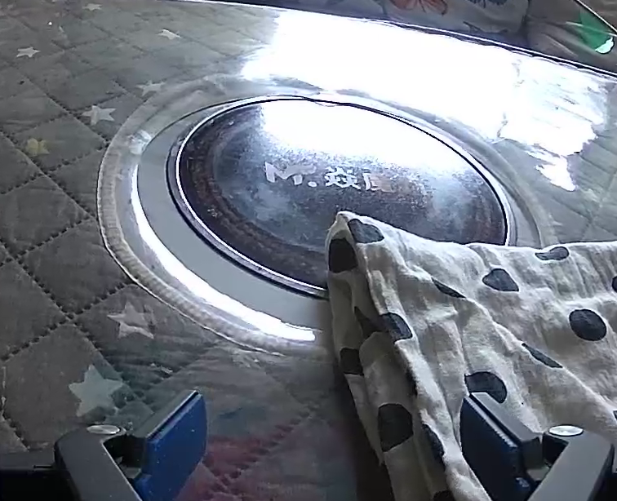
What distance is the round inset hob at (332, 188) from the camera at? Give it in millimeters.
417
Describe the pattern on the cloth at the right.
Dark spots on off-white
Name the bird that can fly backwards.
Hummingbird
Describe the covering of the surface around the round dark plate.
Grey quilted-look cover with stars, under clear plastic
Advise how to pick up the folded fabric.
Pinch a raised fold gently between the jaws and lift it slowly so it doesn't snag.
